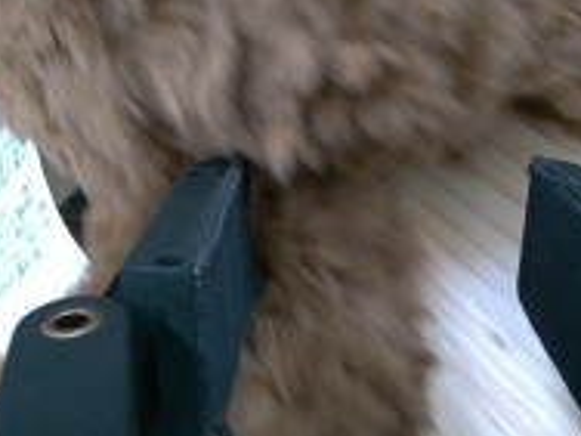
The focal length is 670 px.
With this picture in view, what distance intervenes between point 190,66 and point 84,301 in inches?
1.55

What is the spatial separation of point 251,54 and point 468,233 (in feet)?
0.302

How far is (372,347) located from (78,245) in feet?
0.178

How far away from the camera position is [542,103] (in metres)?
0.173

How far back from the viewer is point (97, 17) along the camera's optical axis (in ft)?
0.318

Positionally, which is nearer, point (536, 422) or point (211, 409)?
point (211, 409)

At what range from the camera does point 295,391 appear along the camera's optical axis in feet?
0.362

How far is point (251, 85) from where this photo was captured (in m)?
0.098

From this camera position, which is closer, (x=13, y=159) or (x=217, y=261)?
(x=217, y=261)

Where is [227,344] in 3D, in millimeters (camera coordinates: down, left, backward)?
(16, 8, -88)

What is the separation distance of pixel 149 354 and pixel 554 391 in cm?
10.8

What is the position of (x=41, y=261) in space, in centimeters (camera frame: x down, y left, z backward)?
(0.8, 4.7, -13.0)

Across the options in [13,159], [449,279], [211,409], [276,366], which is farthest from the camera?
[449,279]

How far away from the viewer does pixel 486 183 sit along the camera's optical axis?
0.571ft

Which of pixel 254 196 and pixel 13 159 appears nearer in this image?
pixel 254 196

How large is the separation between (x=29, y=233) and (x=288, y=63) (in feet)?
0.225

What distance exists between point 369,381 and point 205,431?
0.040 m

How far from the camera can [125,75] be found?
10.0cm

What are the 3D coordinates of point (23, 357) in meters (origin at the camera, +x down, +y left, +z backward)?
(0.013, 0.025, -0.066)

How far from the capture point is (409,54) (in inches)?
3.93

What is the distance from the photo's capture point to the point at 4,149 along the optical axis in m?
0.144

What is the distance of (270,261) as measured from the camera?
0.379ft

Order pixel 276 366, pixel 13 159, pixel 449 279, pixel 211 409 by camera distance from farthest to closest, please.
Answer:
pixel 449 279, pixel 13 159, pixel 276 366, pixel 211 409
